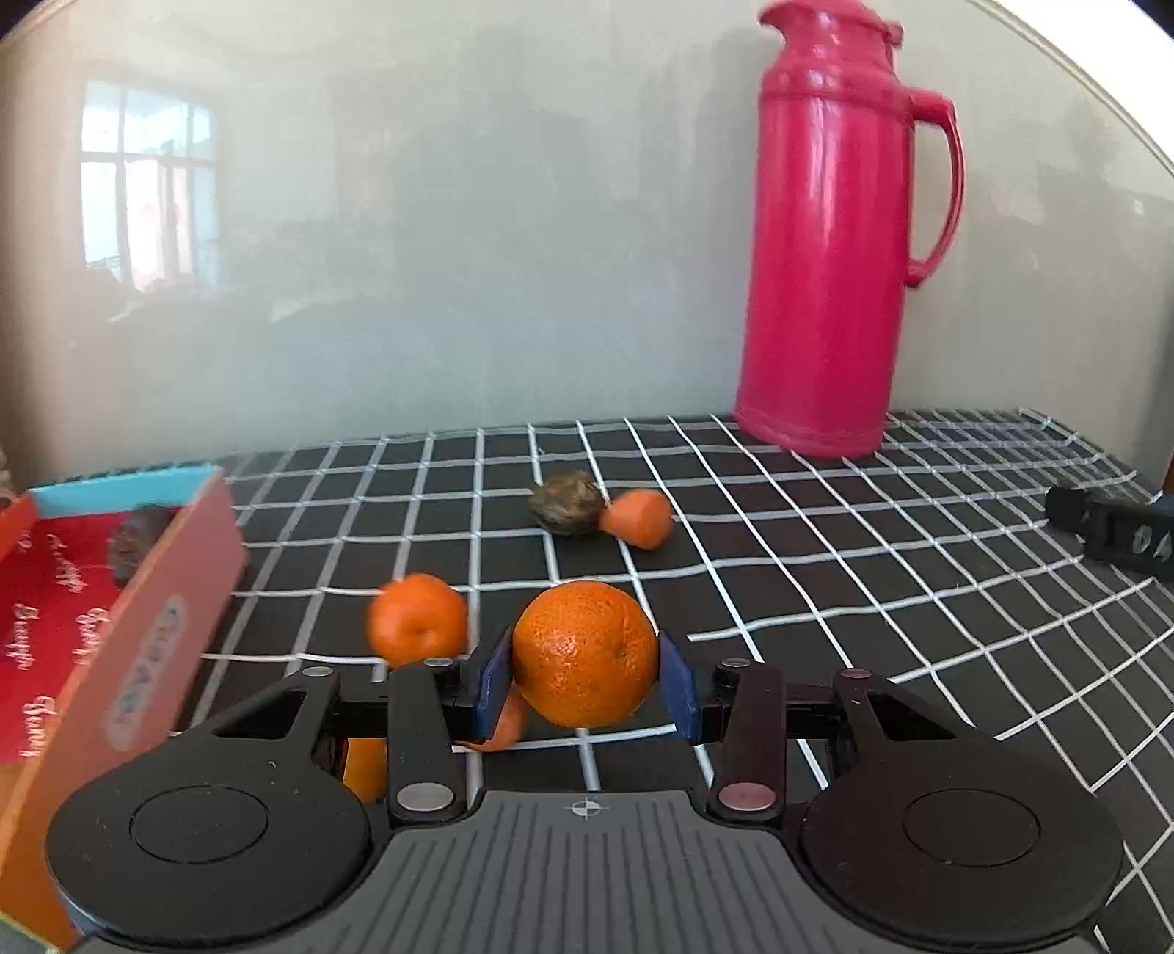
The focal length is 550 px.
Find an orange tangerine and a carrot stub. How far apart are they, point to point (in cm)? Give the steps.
Orange tangerine: pixel (585, 654), depth ~ 12.1 cm
Carrot stub: pixel (640, 518), depth ~ 27.9 cm
Offset across the image ~ 3.9 cm
Depth offset = 27.9 - 12.1 = 15.8 cm
Total distance = sqrt(offset across the image**2 + depth offset**2) = sqrt(3.9**2 + 15.8**2) = 16.3 cm
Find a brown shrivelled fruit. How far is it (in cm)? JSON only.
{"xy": [567, 501], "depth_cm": 29.3}
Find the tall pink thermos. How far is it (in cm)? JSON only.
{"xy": [837, 243], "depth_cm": 33.5}
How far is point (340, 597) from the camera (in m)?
0.25
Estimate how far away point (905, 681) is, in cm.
20.2
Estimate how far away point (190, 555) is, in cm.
19.9
